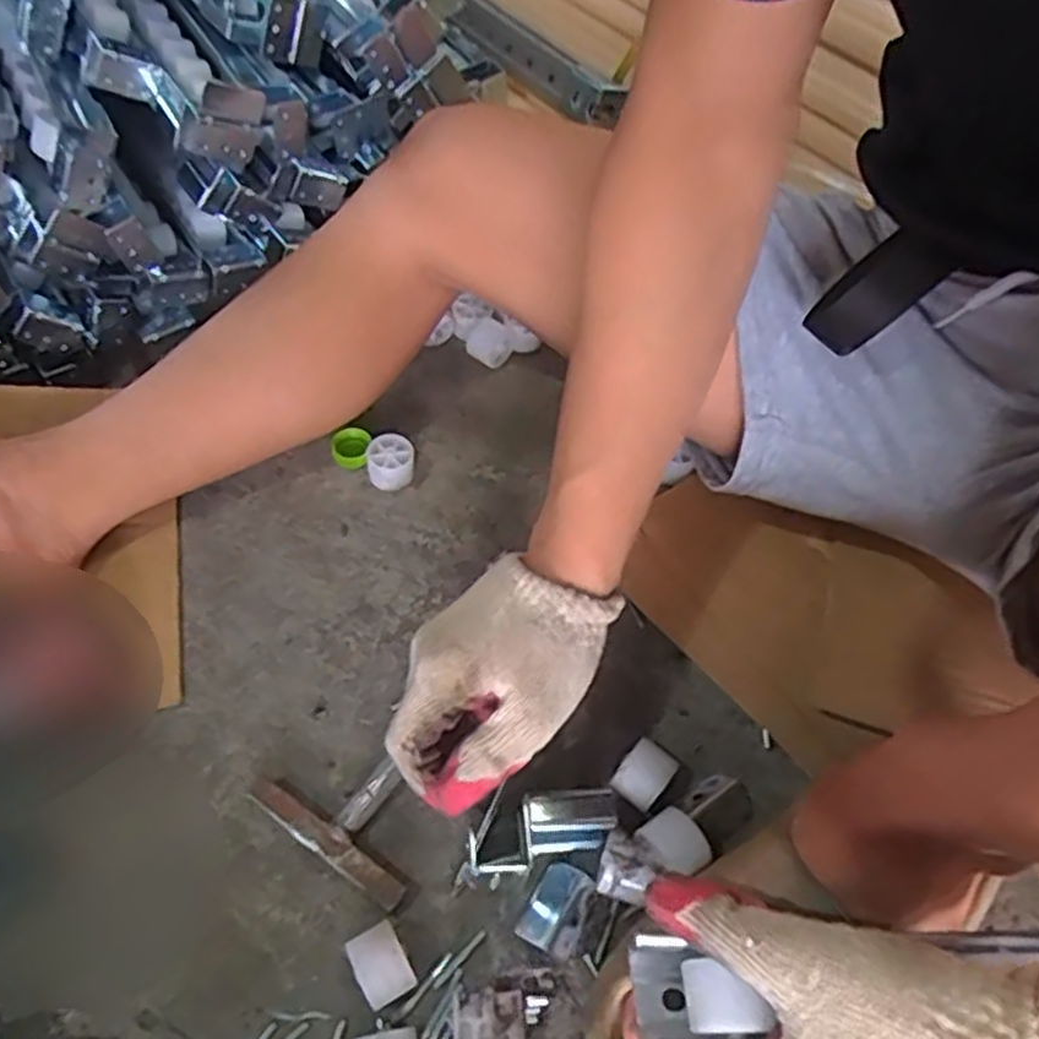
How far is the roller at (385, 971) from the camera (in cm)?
42.5
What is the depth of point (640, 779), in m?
0.458
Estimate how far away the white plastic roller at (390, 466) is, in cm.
60.7
